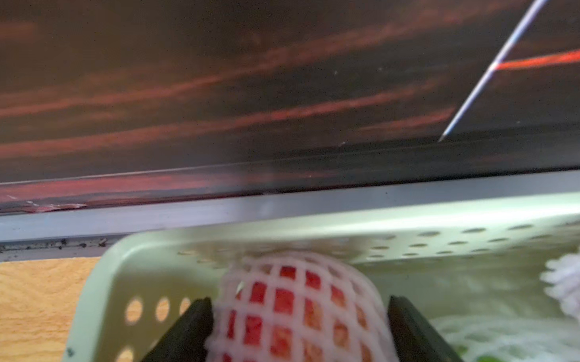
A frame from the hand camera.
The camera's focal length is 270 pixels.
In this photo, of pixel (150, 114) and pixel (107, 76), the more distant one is pixel (150, 114).
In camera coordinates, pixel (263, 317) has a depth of 3.1in.
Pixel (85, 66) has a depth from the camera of 3.1in.
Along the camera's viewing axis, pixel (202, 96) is 3.7in out.
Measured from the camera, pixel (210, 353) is 3.2in away.
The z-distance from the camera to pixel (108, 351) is 3.4in.
